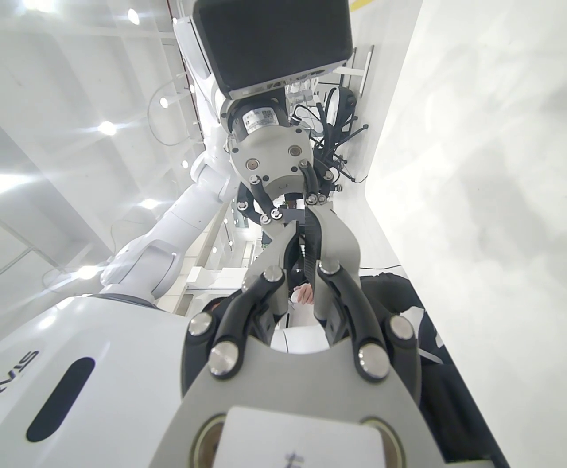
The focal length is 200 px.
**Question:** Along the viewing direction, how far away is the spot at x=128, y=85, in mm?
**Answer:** 3857 mm.

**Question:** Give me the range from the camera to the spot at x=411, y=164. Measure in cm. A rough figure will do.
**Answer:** 35 cm.

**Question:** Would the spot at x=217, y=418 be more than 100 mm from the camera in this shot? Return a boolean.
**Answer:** False

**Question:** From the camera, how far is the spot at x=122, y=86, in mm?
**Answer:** 3772 mm.

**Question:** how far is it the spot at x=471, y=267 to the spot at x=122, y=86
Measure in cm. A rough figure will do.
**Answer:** 567 cm.

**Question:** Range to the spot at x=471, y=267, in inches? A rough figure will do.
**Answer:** 9 in.

